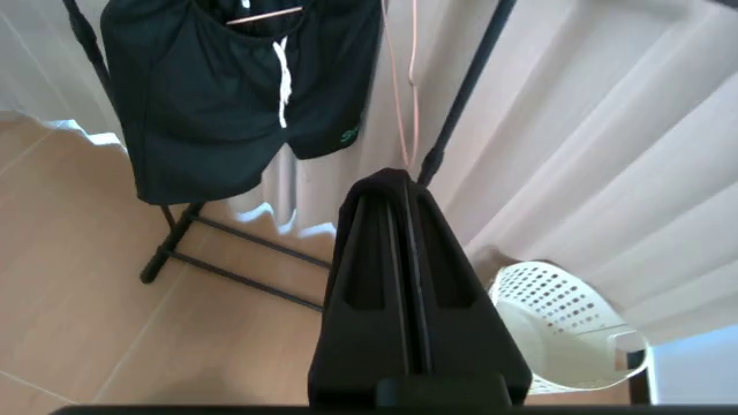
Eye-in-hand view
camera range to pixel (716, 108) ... 0.67 m
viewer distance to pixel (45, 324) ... 1.17 m
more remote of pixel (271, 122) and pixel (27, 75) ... pixel (27, 75)
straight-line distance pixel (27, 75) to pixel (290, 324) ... 1.29 m
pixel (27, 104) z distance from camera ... 1.50 m
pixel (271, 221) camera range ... 1.50 m
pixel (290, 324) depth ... 1.30 m
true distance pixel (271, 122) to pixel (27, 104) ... 1.42 m
